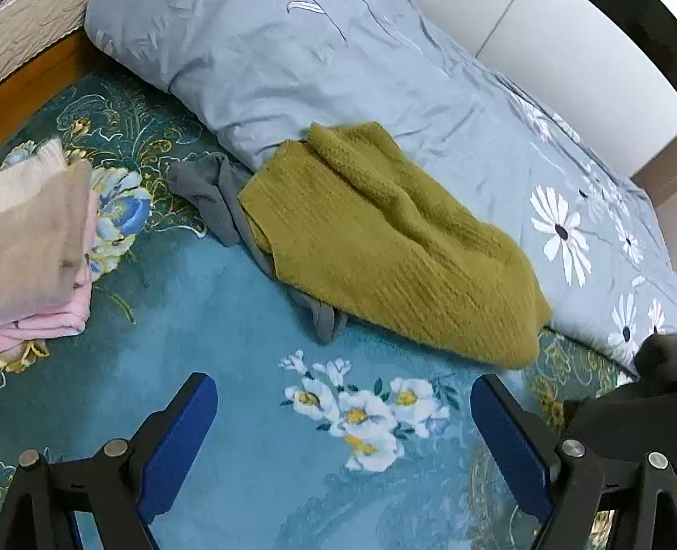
Camera distance of the surface at (527,360)? Answer: About 460 mm.
Estimate the true distance between the surface at (332,419) and the surface at (501,9). Answer: Estimated: 1627 mm.
Tell me how far into the scene the surface at (332,419) sits, measured from the camera. Answer: 408 mm from the camera.
